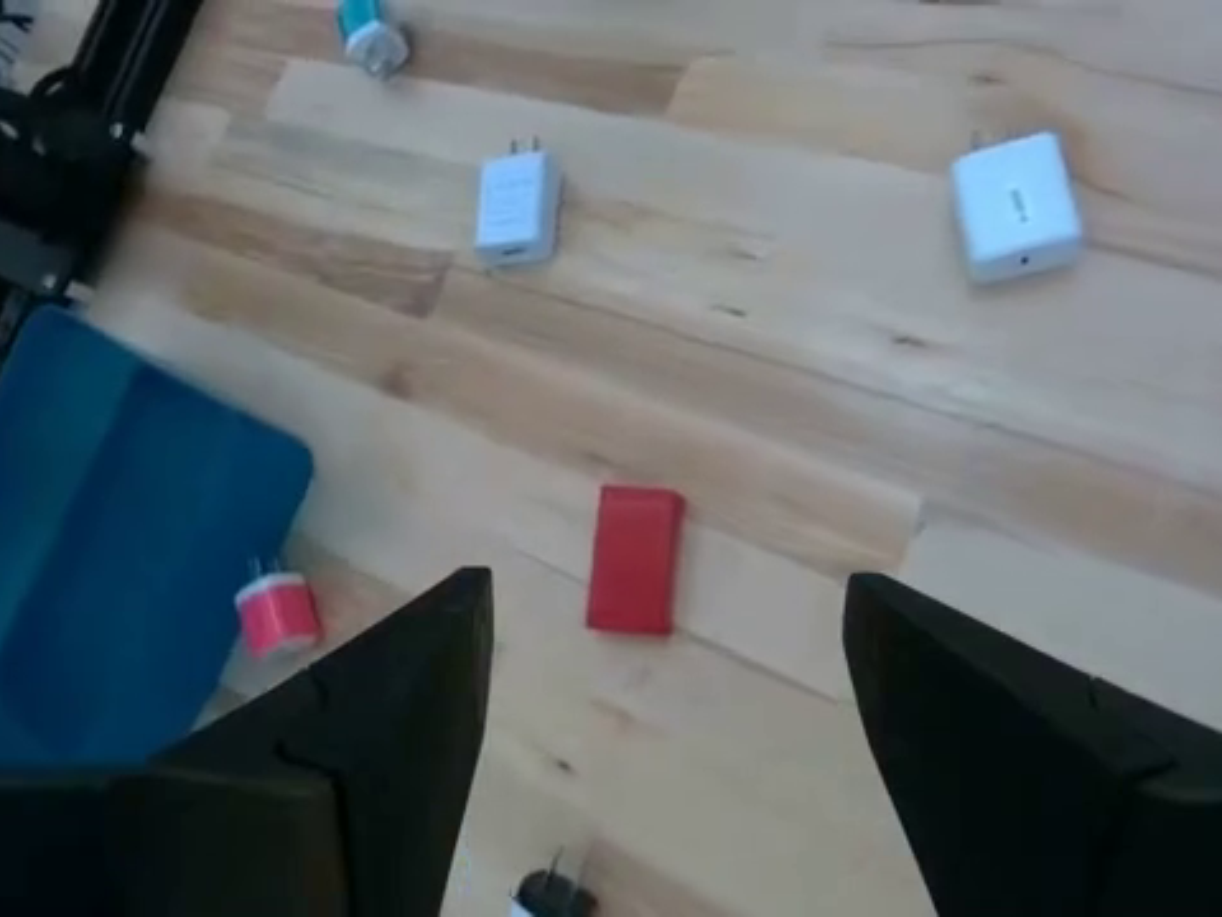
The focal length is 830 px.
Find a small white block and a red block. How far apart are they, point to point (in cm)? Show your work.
Small white block: at (1014, 192), depth ≈ 31.1 cm
Red block: at (640, 510), depth ≈ 35.6 cm
Gap in the image plane ≈ 18.6 cm
Depth gap = 35.6 − 31.1 = 4.5 cm
Total distance = √(gap in the image plane² + depth gap²) = √(18.6² + 4.5²) = 19.1 cm
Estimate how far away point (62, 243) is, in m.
0.535
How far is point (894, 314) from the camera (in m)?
0.347
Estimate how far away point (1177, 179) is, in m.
0.316
